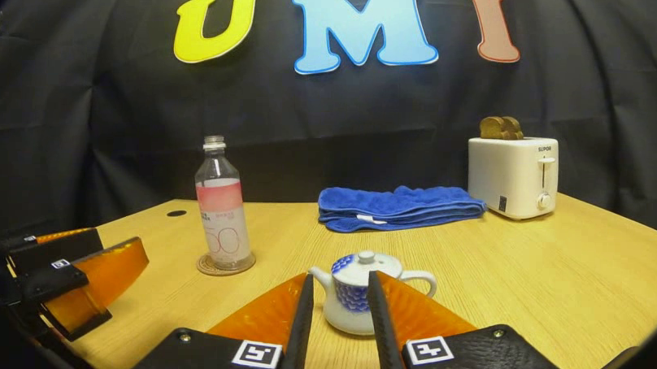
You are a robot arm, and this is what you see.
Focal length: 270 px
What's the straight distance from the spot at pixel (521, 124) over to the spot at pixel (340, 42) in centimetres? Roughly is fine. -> 58
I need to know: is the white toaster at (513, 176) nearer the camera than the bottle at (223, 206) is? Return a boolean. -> False
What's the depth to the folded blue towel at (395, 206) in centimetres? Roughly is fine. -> 50
